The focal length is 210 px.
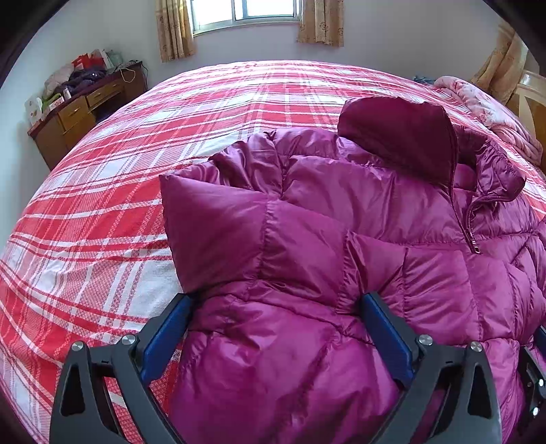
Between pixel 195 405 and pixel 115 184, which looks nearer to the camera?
pixel 195 405

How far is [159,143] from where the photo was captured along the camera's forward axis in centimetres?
25.1

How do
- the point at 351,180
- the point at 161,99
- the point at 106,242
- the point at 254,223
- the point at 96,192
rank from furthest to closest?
the point at 161,99
the point at 96,192
the point at 106,242
the point at 351,180
the point at 254,223

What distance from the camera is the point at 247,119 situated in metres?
0.263

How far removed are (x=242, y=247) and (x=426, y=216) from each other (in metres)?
0.128

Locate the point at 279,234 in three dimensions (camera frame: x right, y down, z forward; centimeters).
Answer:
(0.2, 0.0, 9.8)

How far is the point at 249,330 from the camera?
8.1 cm

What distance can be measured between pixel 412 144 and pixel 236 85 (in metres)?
0.471

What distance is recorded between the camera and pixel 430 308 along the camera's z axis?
0.296 feet

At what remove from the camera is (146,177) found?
0.202 metres

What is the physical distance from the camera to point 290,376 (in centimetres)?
6.9

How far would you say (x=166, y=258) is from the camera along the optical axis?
0.463 ft

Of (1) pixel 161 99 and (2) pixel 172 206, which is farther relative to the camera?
(1) pixel 161 99

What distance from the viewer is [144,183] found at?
0.642ft

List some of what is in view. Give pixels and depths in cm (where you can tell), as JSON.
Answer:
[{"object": "pink quilt", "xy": [494, 112]}, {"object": "red plaid bed", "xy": [101, 205], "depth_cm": 18.1}, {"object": "cluttered wooden dresser", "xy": [78, 112]}]

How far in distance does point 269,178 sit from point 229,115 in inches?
8.56

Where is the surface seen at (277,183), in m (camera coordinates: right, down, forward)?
(0.002, -0.033, 0.131)

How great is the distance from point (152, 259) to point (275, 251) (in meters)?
0.103
